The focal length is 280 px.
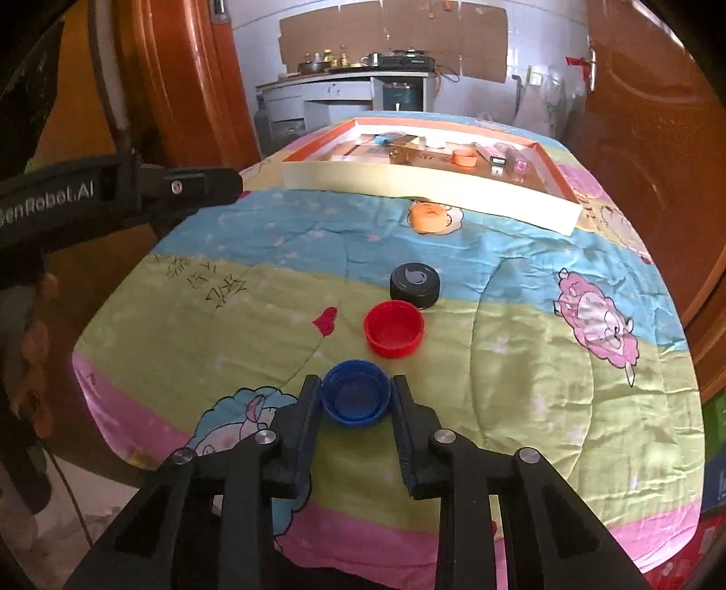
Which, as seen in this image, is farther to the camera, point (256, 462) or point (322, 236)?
point (322, 236)

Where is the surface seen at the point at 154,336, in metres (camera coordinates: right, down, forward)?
(-0.145, 0.018, 0.161)

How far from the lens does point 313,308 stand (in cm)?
16.7

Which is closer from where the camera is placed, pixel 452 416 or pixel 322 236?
pixel 452 416

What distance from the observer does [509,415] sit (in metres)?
0.11

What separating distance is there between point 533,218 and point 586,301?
0.09 meters

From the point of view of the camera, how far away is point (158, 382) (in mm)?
138

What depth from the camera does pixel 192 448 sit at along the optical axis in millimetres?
113

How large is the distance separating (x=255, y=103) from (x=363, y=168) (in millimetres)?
2752

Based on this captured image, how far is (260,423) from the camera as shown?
122 mm

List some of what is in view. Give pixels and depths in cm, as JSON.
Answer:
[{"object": "red plastic cap", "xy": [394, 329], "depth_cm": 14.6}, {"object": "round blue plastic bottle cap", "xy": [355, 398], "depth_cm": 12.2}, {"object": "black cap", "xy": [414, 285], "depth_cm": 15.5}, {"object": "orange cap", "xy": [429, 217], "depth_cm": 20.2}, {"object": "quilt-covered tabletop", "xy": [522, 363], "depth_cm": 12.8}, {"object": "shallow cardboard tray", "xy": [427, 184], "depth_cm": 22.5}]

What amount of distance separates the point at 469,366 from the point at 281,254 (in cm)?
15.3

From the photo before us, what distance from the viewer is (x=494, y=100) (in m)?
1.39

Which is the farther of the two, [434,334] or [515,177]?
[515,177]

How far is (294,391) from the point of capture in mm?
133

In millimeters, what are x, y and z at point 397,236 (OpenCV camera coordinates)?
(29, -56, 205)

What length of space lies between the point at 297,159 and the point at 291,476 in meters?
0.31

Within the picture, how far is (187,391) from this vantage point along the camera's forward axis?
13.4 cm
